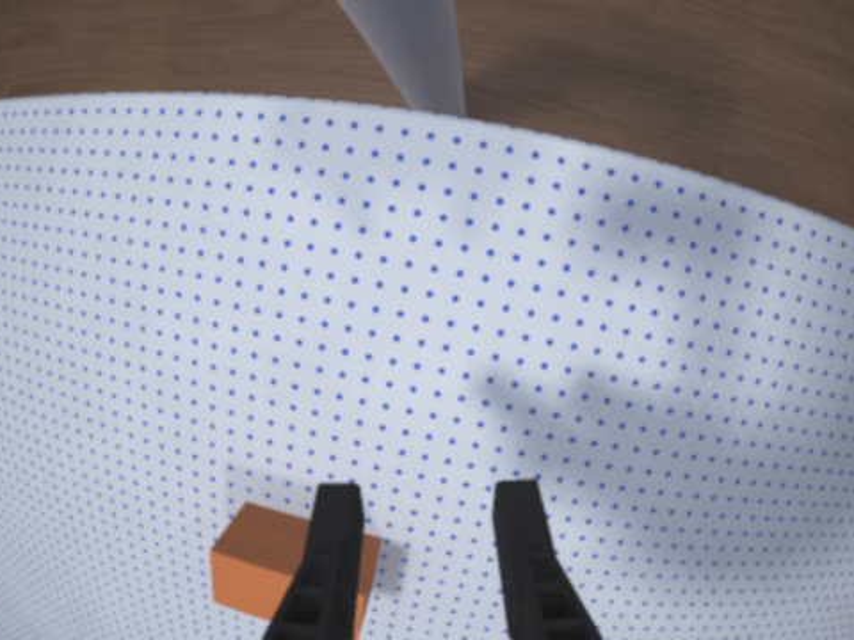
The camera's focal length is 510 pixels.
Query: Is 20 cm more than the distance from the fingertips to the block near (271, 560)? Return a boolean.
Result: True
Query: Is 29 cm more than the distance from the fingertips to the surface at (79, 335)? Return a boolean.
Result: True
